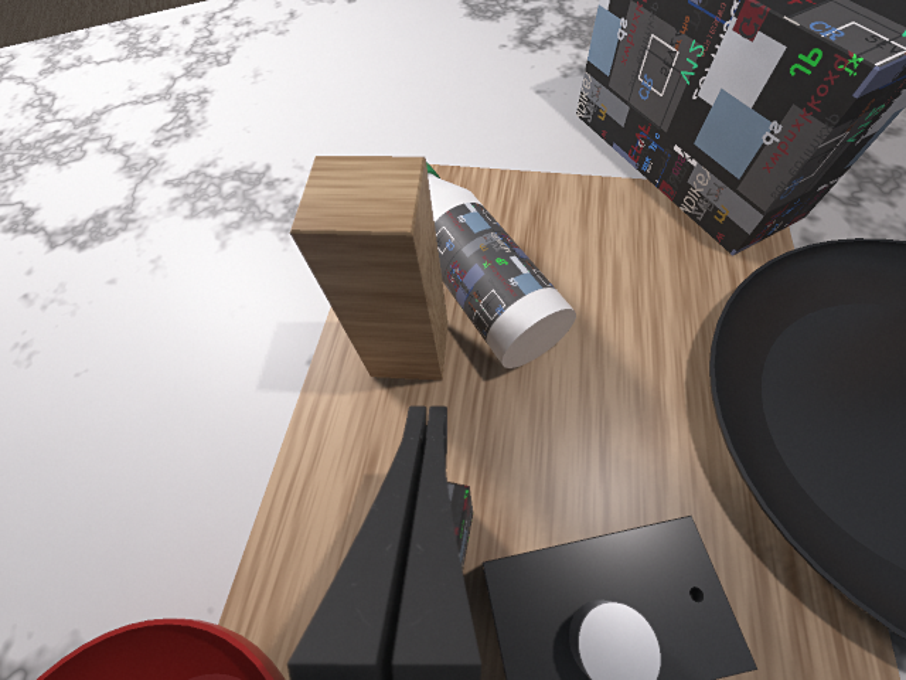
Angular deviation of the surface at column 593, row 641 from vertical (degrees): 90°
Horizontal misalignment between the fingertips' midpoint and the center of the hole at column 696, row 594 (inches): 4.6 inches
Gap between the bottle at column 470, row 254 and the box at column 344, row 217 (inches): 0.3 inches
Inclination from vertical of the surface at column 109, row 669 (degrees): 26°
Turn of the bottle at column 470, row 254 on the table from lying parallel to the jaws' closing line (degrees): 60°
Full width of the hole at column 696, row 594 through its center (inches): 0.2 inches
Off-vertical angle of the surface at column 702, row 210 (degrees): 0°
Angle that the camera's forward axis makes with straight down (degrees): 28°
